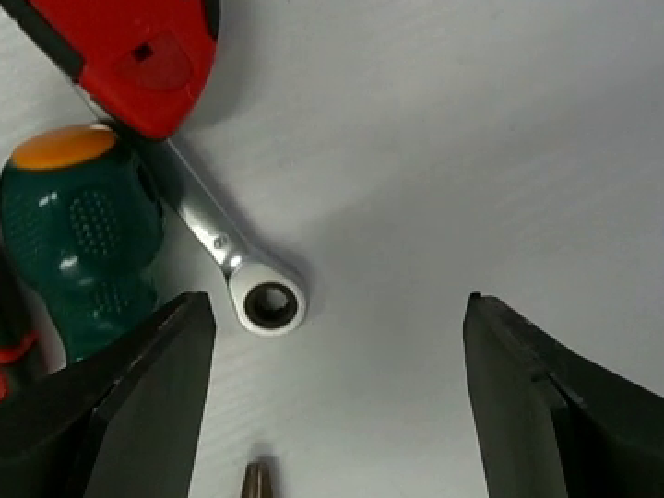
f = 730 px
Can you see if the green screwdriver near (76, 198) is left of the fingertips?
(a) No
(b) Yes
b
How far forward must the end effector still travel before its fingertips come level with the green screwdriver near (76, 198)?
1.8 cm.
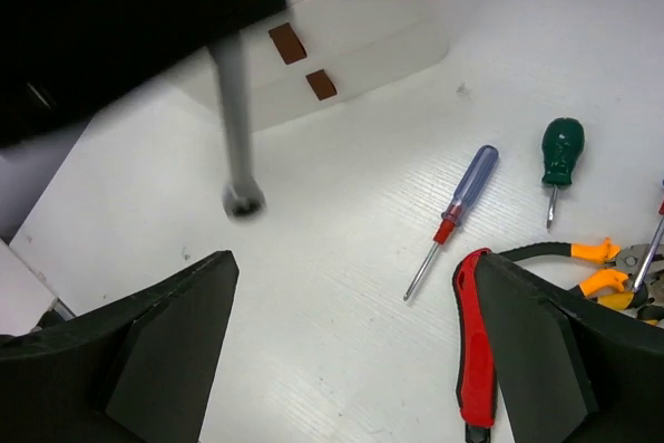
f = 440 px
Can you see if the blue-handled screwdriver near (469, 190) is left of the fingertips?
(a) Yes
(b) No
b
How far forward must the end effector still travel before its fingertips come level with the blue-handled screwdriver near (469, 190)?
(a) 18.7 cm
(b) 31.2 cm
a
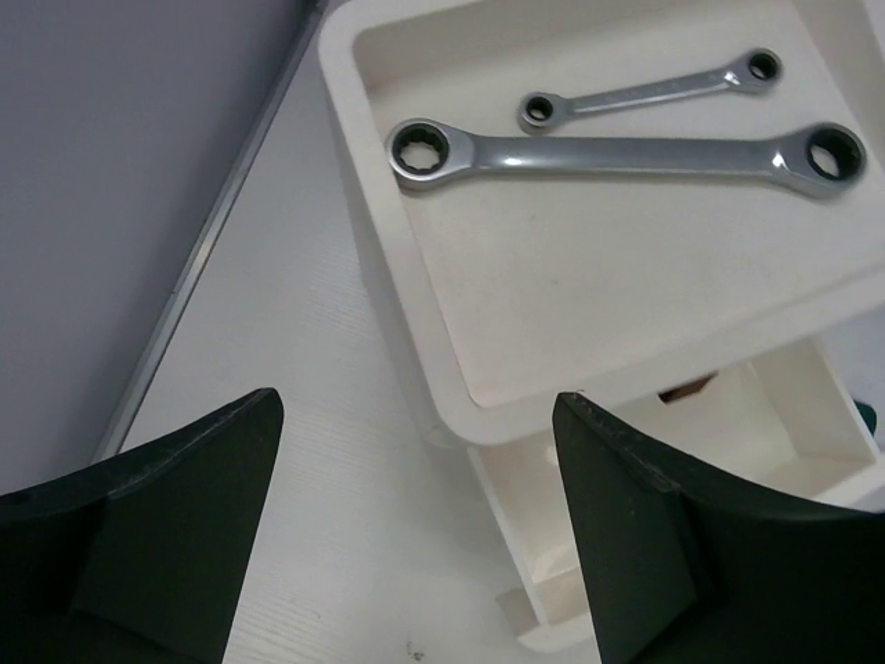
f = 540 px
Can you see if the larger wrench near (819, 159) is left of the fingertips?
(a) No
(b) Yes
a
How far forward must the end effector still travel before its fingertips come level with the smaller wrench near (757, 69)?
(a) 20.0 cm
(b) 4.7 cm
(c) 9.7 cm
a
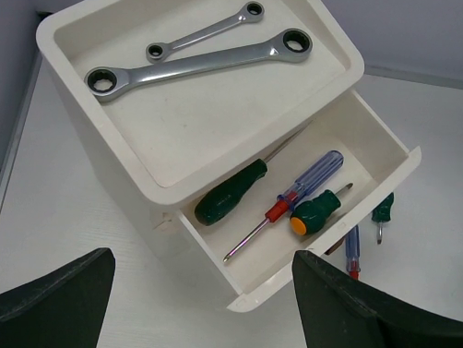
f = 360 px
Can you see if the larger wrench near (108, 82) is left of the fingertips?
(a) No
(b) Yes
b
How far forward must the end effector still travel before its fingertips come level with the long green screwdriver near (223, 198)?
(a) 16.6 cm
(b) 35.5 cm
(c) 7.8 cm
a
